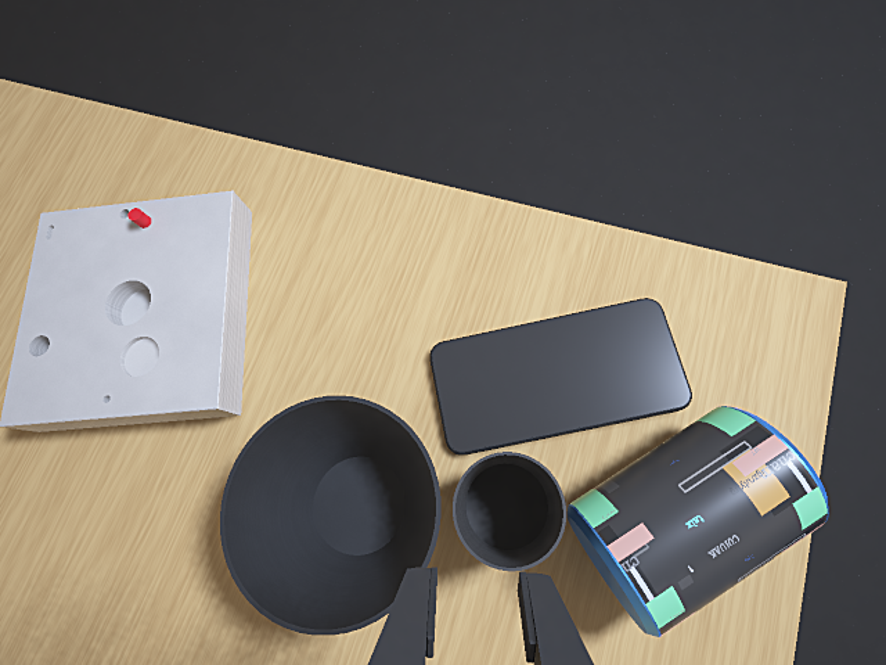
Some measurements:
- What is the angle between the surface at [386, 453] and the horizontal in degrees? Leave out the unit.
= 60
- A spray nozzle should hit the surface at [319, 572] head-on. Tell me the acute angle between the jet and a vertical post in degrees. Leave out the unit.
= 62
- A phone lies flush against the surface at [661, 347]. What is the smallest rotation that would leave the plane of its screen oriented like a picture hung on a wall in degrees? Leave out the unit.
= 90
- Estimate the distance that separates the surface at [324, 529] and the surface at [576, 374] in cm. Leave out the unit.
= 19
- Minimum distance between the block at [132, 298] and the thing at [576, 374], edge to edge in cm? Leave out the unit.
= 14
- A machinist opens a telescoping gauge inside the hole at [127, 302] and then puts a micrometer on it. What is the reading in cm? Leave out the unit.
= 3
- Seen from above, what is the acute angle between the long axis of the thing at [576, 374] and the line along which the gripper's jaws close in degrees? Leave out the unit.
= 13
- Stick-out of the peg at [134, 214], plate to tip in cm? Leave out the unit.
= 1
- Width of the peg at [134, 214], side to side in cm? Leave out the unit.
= 1
